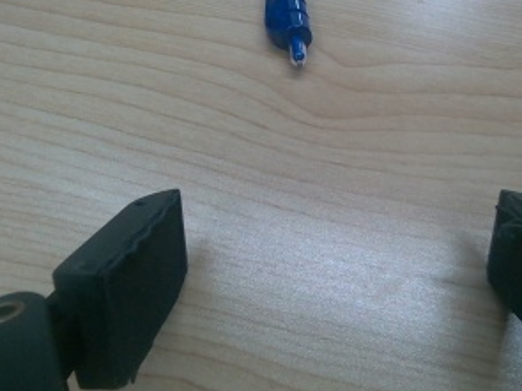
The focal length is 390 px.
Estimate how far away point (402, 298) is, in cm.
10.0
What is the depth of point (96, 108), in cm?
12.9
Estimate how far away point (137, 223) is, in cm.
7.3
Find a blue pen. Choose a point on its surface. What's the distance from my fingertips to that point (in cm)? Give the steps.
Where the fingertips would meet: pixel (334, 211), depth ≈ 11.2 cm
Blue pen: pixel (287, 18), depth ≈ 13.7 cm
Ahead = object depth − fingertip depth = 13.7 − 11.2 = 2.5 cm
Right of the fingertips ≈ -1.5 cm
Down from the fingertips ≈ -6.7 cm
Straight-line distance = √(ahead² + right² + down²) = √(2.5² + (-1.5)² + (-6.7)²) = 7.3 cm
